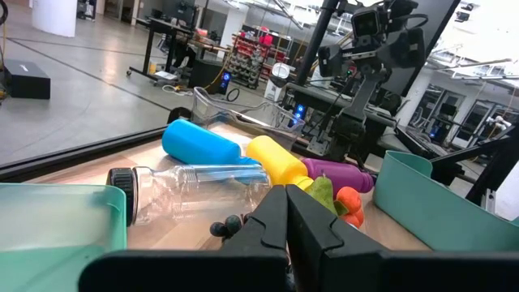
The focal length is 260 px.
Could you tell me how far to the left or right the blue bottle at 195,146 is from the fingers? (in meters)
0.130 left

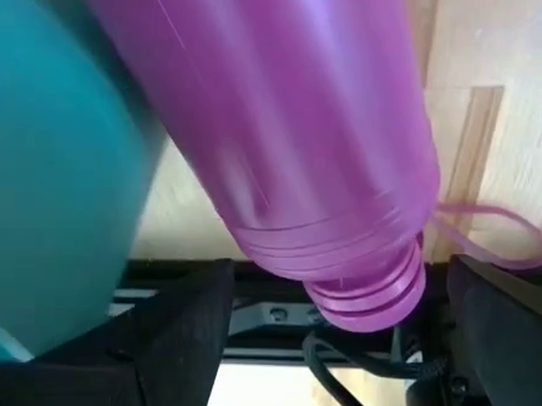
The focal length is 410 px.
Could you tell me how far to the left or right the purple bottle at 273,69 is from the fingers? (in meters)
0.020 left

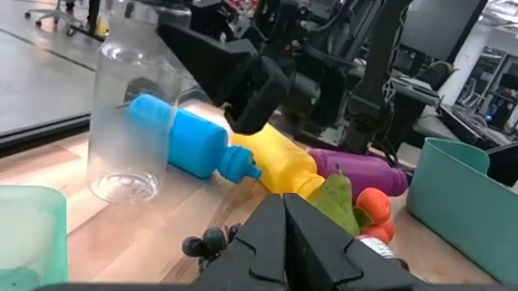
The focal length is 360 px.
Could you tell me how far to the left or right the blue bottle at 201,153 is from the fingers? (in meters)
0.075 left

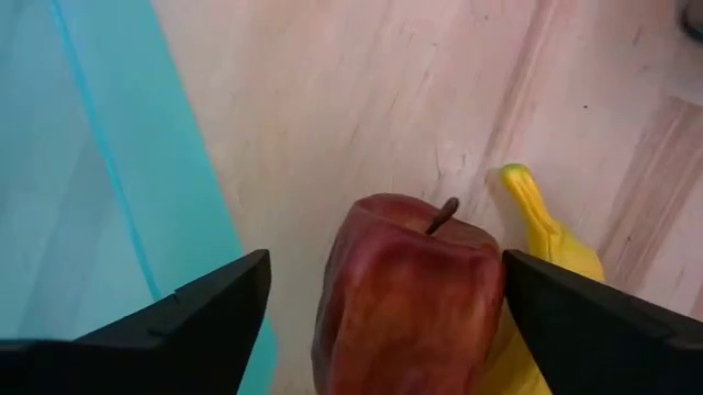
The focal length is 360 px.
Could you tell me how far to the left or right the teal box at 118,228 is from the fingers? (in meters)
0.107 left

